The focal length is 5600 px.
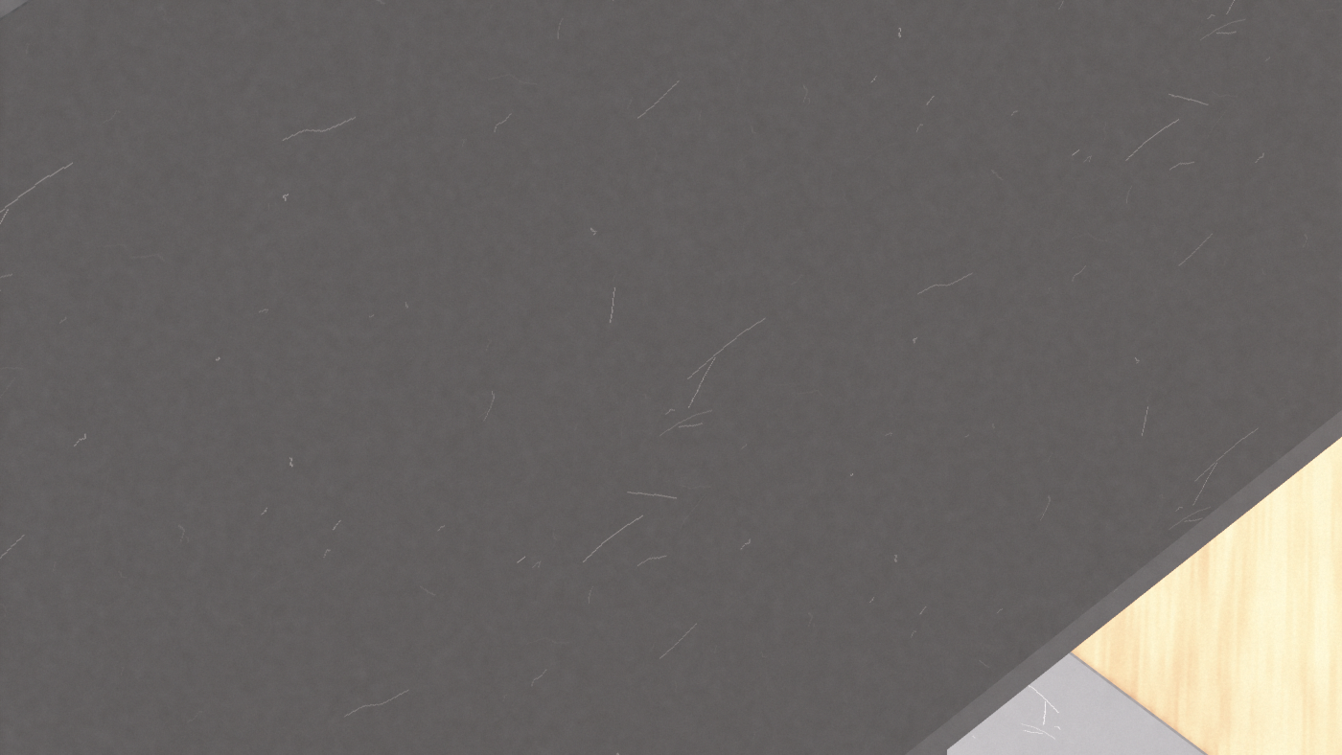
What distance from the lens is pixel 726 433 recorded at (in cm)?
108.6

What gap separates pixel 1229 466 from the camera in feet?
4.12

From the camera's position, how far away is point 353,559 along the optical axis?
1.01 meters

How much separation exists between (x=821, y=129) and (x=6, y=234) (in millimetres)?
211

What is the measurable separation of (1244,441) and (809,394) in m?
0.18

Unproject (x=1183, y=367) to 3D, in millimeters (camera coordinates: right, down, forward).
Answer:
(111, -2, 1212)

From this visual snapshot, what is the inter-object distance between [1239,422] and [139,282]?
1.278 ft

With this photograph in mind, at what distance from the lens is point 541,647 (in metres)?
1.08

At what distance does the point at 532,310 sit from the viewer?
1.01m

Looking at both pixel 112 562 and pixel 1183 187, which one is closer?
pixel 112 562

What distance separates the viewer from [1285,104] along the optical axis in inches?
46.46

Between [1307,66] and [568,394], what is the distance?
0.716ft

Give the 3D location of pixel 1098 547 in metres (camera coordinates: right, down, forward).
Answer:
(0.094, 0.037, 1.230)

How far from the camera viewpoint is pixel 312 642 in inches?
40.15

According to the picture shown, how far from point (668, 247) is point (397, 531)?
0.240 ft

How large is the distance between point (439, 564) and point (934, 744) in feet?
0.72

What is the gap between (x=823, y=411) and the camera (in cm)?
110.9

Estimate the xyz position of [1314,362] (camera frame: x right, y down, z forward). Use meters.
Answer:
(0.145, -0.003, 1.258)

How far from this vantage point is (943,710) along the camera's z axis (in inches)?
47.97
